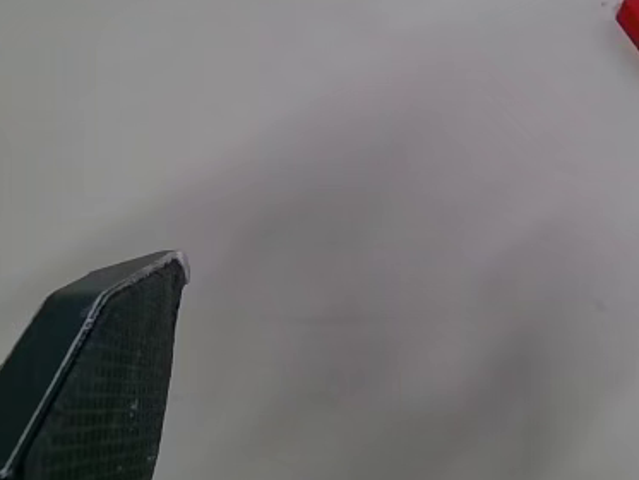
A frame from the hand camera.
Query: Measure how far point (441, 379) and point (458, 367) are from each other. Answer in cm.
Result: 0.5 cm
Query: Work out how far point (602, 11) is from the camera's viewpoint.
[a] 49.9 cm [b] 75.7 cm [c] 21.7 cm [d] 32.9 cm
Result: c
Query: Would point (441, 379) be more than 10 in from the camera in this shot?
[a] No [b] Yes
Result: a
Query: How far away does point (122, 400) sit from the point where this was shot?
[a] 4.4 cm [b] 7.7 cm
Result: b
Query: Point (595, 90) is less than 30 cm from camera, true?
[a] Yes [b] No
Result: a
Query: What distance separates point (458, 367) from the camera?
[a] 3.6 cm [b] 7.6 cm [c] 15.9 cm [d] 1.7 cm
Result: c
